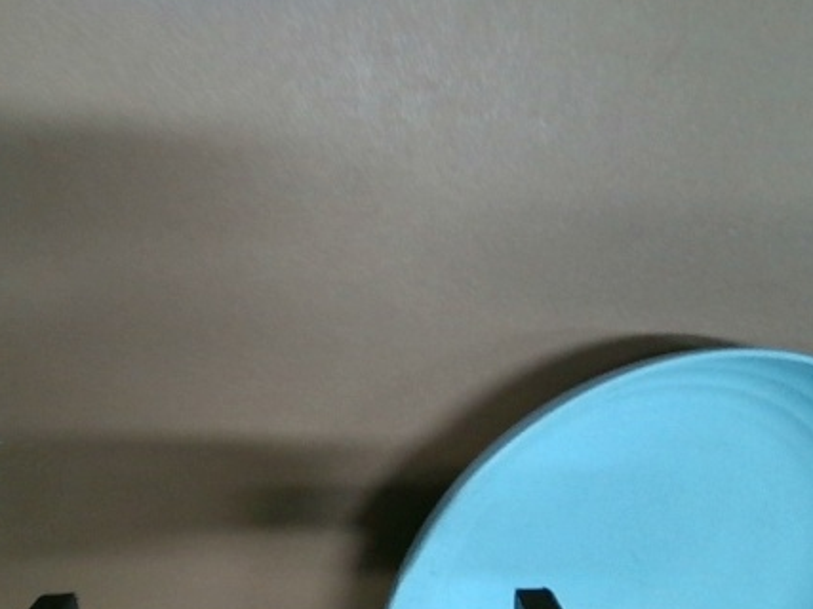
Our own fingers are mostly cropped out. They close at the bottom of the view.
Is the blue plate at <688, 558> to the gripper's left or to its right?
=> Should be right.
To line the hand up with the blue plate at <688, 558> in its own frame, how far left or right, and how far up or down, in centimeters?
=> Move the gripper 12.2 centimeters to the right and 2.3 centimeters down.
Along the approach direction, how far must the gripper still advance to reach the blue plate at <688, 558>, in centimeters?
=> Something like 7.2 centimeters.
